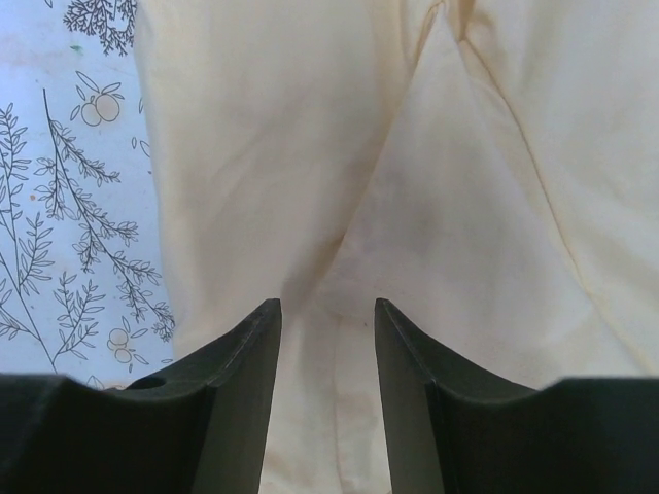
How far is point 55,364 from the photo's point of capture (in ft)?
0.66

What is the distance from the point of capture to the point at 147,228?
17.6 cm

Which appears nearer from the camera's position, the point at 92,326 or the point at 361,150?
the point at 361,150

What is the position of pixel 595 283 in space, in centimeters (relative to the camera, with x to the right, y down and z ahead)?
(11.6, 1.4, 17.5)

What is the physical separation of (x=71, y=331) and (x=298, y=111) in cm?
15.1

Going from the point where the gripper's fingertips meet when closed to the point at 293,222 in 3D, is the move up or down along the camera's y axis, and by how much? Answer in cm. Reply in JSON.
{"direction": "up", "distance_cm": 3.1}

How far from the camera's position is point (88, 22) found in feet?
0.49

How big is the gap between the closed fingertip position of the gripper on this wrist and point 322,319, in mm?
33

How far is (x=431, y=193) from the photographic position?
0.525 ft

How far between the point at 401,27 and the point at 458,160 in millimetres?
52

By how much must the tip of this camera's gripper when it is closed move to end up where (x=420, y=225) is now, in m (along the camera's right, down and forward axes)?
(0.038, -0.030, 0.015)

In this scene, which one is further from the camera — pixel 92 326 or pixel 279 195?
pixel 92 326

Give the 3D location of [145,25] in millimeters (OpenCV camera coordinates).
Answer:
(-63, -77, 137)

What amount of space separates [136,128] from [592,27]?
175 millimetres

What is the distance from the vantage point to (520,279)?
172mm

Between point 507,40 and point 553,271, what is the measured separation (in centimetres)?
9.4

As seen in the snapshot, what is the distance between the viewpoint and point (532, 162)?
0.16 metres

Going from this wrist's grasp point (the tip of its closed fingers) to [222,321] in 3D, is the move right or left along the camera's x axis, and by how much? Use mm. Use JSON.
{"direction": "left", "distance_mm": 47}

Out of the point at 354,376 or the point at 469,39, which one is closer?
the point at 469,39

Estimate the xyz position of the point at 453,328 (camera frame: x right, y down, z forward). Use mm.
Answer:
(55, 35, 181)

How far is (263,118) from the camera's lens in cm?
15.3

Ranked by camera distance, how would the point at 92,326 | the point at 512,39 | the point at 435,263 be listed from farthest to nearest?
the point at 92,326 → the point at 435,263 → the point at 512,39

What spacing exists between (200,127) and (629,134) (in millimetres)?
164

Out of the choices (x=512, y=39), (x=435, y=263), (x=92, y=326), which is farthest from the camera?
(x=92, y=326)

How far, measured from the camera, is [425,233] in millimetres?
166

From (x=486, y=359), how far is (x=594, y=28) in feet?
0.45

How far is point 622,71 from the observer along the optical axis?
14.7 centimetres
